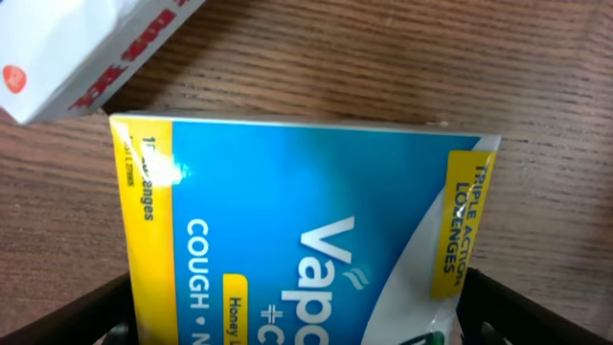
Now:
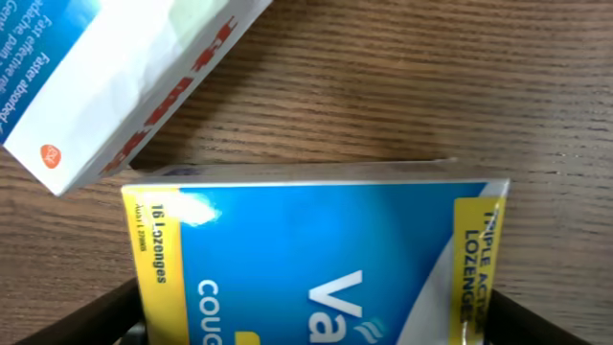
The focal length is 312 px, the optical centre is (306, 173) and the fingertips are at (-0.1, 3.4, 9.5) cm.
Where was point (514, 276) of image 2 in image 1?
[482, 240]
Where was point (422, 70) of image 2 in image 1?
[409, 29]
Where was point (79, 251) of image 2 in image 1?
[46, 201]
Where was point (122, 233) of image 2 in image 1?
[93, 183]
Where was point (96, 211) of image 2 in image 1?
[64, 157]
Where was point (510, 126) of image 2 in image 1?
[488, 92]
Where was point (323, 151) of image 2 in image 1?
[306, 107]
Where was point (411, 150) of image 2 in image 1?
[393, 111]
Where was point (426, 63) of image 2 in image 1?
[413, 23]
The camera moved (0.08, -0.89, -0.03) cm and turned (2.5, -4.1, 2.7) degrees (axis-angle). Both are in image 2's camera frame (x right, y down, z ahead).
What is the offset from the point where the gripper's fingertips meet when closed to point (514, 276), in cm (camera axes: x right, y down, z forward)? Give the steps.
Match in image 1: (482, 240)
Lens distortion: small
Corrected for the turn = (482, 240) rotated by (-2.5, 4.1, -2.7) degrees = (518, 248)
Parallax in y = 248 - 276 = -28 px
Pixels from centre = 248 - 173 = 75 px
Depth = (focal length * move down - pixels from centre * move ahead) / parallax = (312 * (-0.89) - 75 * (-0.03)) / (-28) = (-277.68 - (-2.25)) / (-28) = -275.43 / (-28) = 9.8 cm
Right of the camera = (x - centre x) * depth / focal length = (514 - 306) * 9.8 / 312 = 6.5 cm
Down from the camera = (y - centre y) * depth / focal length = (276 - 173) * 9.8 / 312 = 3.2 cm
From the fingertips = (right, down, depth) - fingertips = (6.5, 3.2, 9.8) - (-0.1, 3.4, 9.5) = (6.6, -0.2, 0.3) cm
If I closed now, would that point be between the fingertips? no
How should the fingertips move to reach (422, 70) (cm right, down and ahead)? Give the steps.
Match in image 1: (409, 29)
Lens distortion: small
Corrected for the turn = (409, 29) rotated by (-2.5, 4.1, -2.7) degrees = (425, 37)
Parallax in y = 37 - 70 = -33 px
Pixels from centre = 37 - 173 = -136 px
Depth = (focal length * move down - pixels from centre * move ahead) / parallax = (312 * (-0.89) - (-136) * (-0.03)) / (-33) = (-277.68 - 4.08) / (-33) = -281.76 / (-33) = 8.5 cm
Right of the camera = (x - centre x) * depth / focal length = (422 - 306) * 8.5 / 312 = 3.2 cm
Down from the camera = (y - centre y) * depth / focal length = (70 - 173) * 8.5 / 312 = -2.8 cm
From the fingertips = (right, down, depth) - fingertips = (3.2, -2.8, 8.5) - (-0.1, 3.4, 9.5) = (3.3, -6.2, -1.0) cm
If I closed now, would that point be between the fingertips? no
